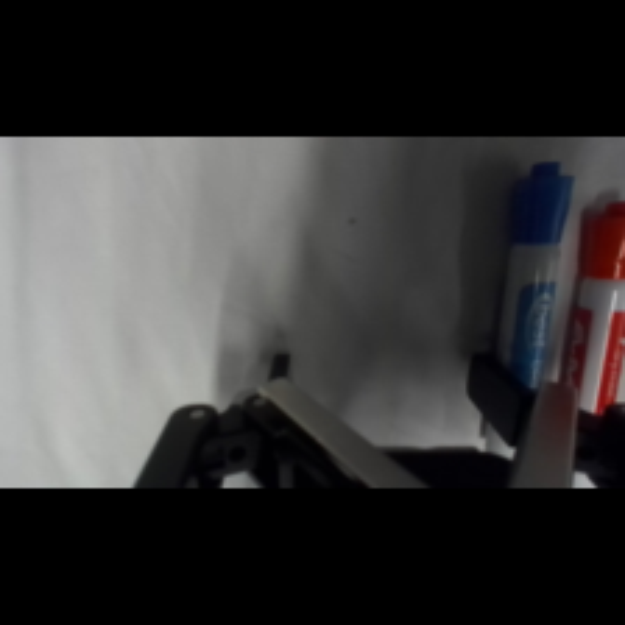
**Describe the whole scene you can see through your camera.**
Your open gripper, with dark and grey parts, reaches in from the bottom over a pale, mostly empty surface. Two markers, one with a blue cap and one with a red cap, lie side by side at the right. The image is somewhat blurry, with soft shadows across the surface and black bands above and below.

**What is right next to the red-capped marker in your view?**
A blue-capped marker is next to it, on its left.

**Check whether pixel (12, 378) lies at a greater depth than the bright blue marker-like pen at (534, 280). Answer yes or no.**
Yes.

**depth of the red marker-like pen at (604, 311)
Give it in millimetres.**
136

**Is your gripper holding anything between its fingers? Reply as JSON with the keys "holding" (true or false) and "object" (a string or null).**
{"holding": false, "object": null}

